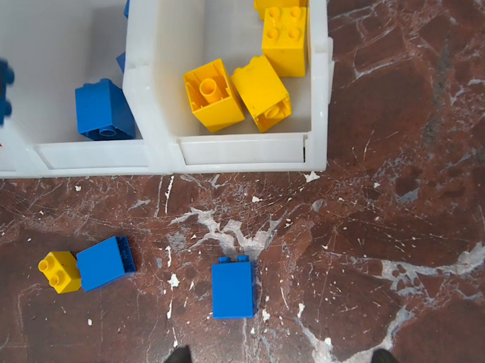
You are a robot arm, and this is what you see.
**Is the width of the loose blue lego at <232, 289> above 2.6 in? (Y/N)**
N

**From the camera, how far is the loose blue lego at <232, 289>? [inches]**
about 9 in

